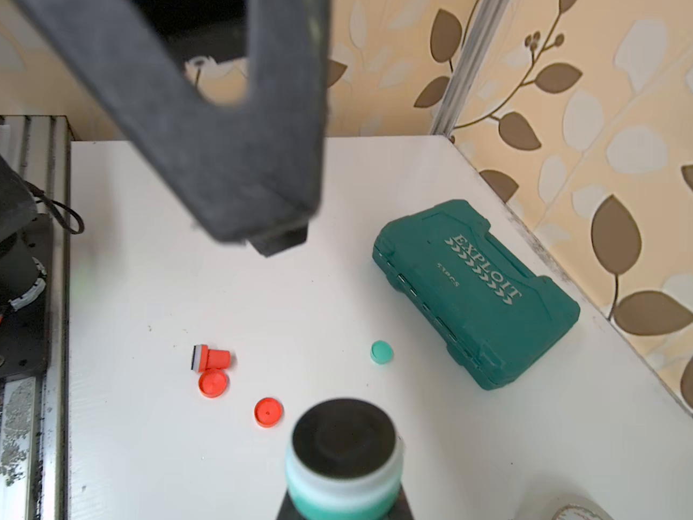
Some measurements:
Distance from the small round green cap at (381,353) to the green stamp at (343,495)? Roughly is fine. Answer in a sentence.
The Euclidean distance from the green stamp at (343,495) to the small round green cap at (381,353) measures 36 cm.
Does the green tool case at (477,295) fit in 30 cm of space side to side? (yes/no)
Yes
Order the green stamp at (343,495) and the green tool case at (477,295) by distance to the camera: which is closest? Answer in a sentence.
Of the green tool case at (477,295) and the green stamp at (343,495), the one nearer the lens is the green stamp.
depth of the small round green cap at (381,353)
Roughly is fine. Answer in a sentence.
In this image, the depth of the small round green cap at (381,353) is roughly 43 cm.
